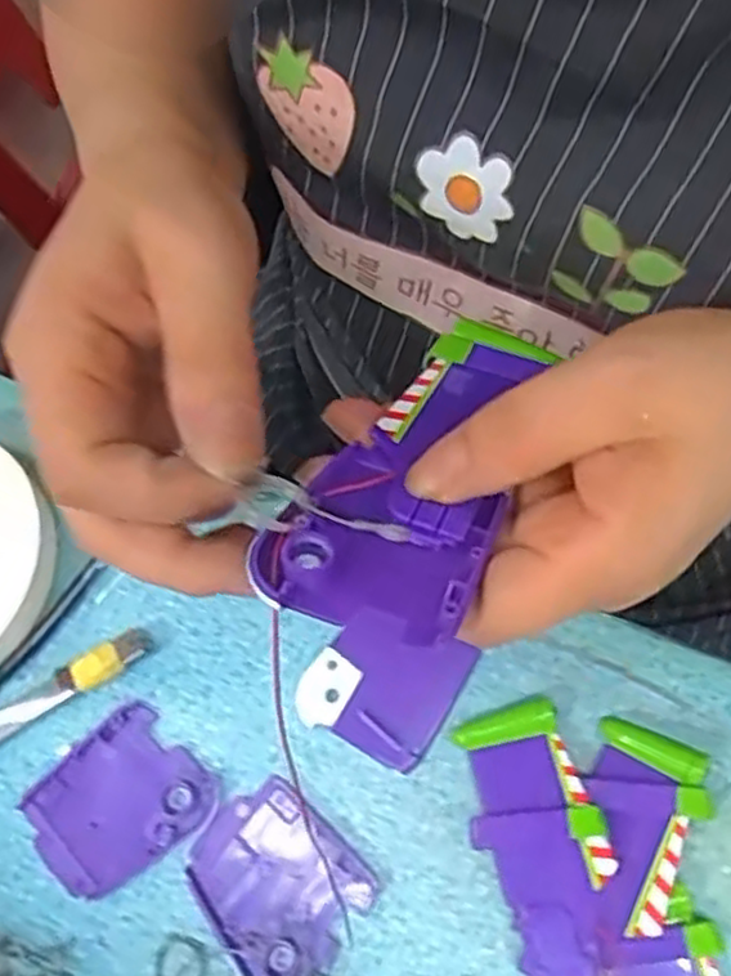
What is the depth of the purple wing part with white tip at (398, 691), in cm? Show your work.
Endpoints: (320, 652), (446, 718)
Physical size ~ 5.3 cm
Size in pixels = sqrt((446 - 320)**2 + (718 - 652)**2) = 142 px
Focal length ~ 860 px
Distance from the camera = focal length * physical size / size in pixels = 860 * 5.3 / 142 = 32.1 cm
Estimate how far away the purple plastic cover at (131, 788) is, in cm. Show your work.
Endpoints: (49, 870), (185, 748)
Physical size ~ 6.6 cm
Size in pixels = sqrt((185 - 49)**2 + (870 - 748)**2) = 183 px
Distance from the camera = focal length * physical size / size in pixels = 860 * 6.6 / 183 = 31.0 cm
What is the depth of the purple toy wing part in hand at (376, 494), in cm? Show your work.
Endpoints: (460, 320), (345, 626)
Physical size ~ 8.9 cm
Size in pixels = sqrt((460 - 345)**2 + (626 - 320)**2) = 327 px
Distance from the camera = focal length * physical size / size in pixels = 860 * 8.9 / 327 = 23.4 cm
